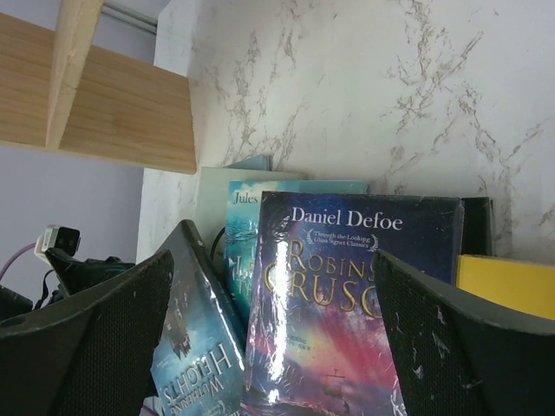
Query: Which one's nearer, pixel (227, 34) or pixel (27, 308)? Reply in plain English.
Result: For pixel (227, 34) versus pixel (27, 308), closer to the camera is pixel (27, 308).
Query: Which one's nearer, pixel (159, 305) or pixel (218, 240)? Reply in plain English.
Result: For pixel (159, 305) versus pixel (218, 240), closer to the camera is pixel (159, 305).
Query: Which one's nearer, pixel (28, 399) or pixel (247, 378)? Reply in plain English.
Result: For pixel (28, 399) versus pixel (247, 378), closer to the camera is pixel (28, 399).
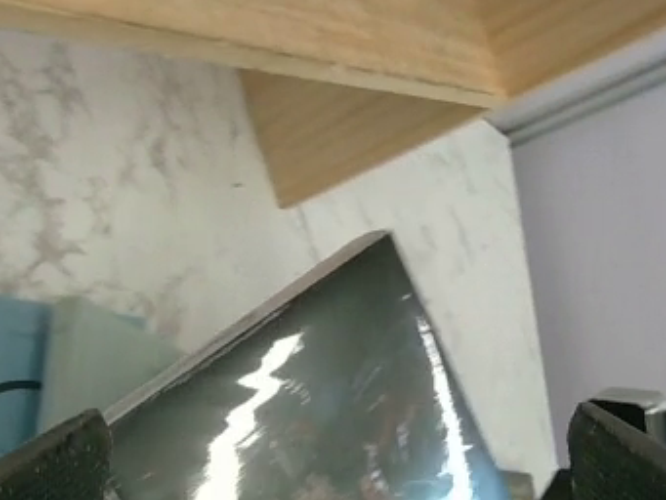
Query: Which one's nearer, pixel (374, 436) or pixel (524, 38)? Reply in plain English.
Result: For pixel (374, 436) versus pixel (524, 38), closer to the camera is pixel (374, 436).
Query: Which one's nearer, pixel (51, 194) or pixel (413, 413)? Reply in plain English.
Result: For pixel (51, 194) versus pixel (413, 413), closer to the camera is pixel (413, 413).
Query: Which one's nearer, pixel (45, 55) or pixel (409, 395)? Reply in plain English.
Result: For pixel (45, 55) versus pixel (409, 395), closer to the camera is pixel (409, 395).
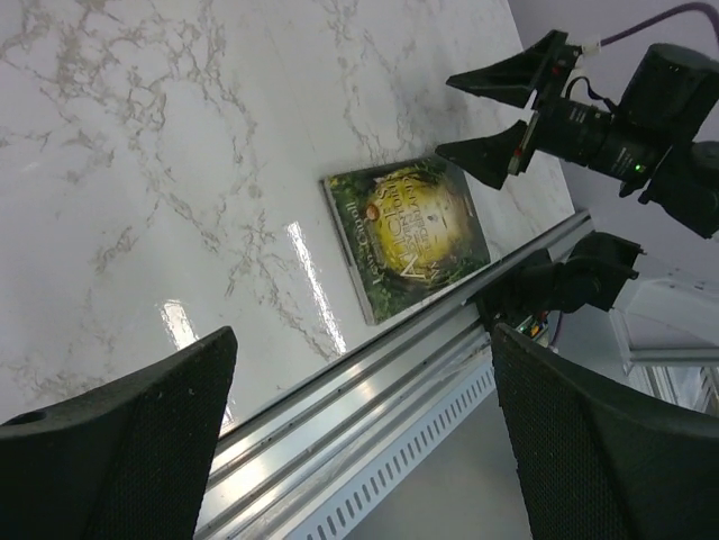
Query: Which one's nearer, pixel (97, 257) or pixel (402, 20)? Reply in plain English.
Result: For pixel (97, 257) versus pixel (402, 20), closer to the camera is pixel (97, 257).
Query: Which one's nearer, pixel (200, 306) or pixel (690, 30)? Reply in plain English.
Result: For pixel (200, 306) versus pixel (690, 30), closer to the camera is pixel (200, 306).
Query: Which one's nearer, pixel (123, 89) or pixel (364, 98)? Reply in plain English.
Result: For pixel (123, 89) versus pixel (364, 98), closer to the camera is pixel (123, 89).
